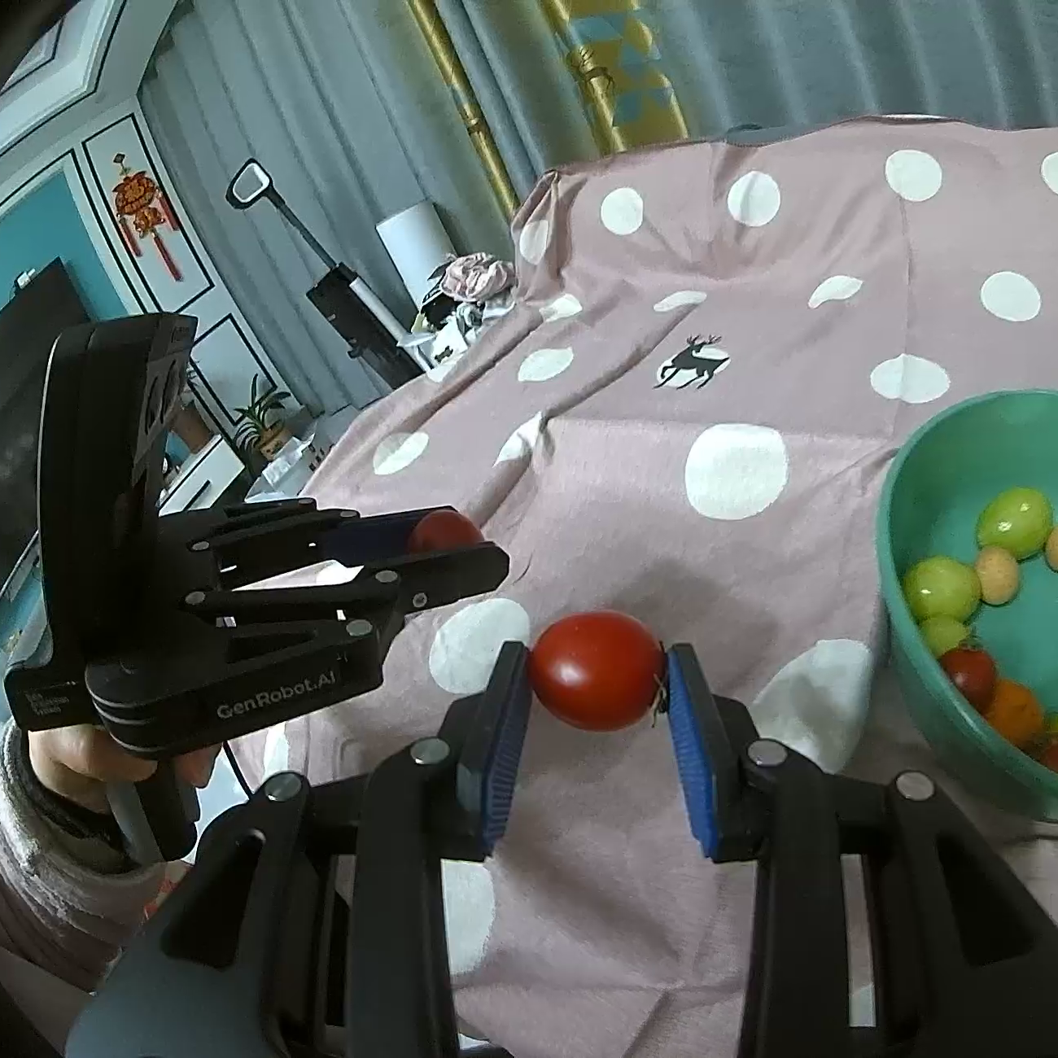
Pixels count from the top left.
I'd like to know the width of the brighter red tomato at (592, 666).
=> ~3.1 centimeters.
Work out how far the brighter red tomato at (592, 666) is from the camera's viewpoint.
=> ~10.9 centimeters.
